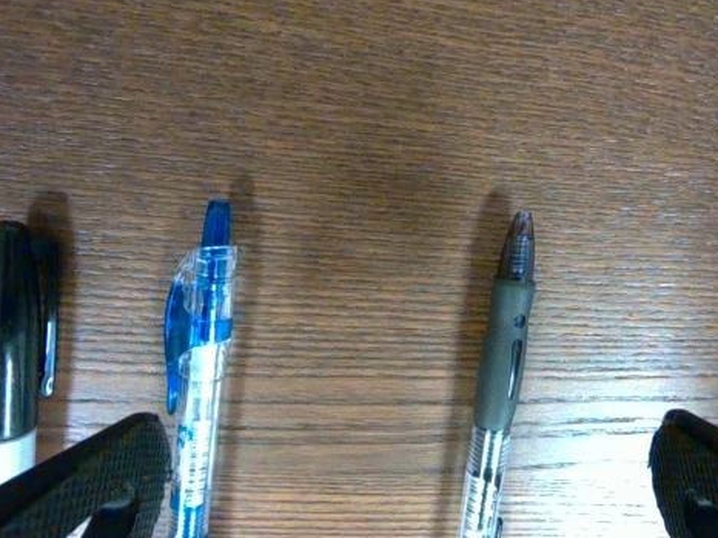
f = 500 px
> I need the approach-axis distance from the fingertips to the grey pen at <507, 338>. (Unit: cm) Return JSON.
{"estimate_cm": 3.4}
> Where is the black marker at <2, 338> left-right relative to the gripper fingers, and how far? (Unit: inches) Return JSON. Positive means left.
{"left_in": 3.6}
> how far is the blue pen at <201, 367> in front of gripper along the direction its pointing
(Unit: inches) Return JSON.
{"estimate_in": 1.0}
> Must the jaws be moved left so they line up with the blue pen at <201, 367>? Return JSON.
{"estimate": true}
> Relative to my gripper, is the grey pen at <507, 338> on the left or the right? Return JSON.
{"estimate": "right"}
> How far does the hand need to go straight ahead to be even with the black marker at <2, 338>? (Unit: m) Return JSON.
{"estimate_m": 0.020}
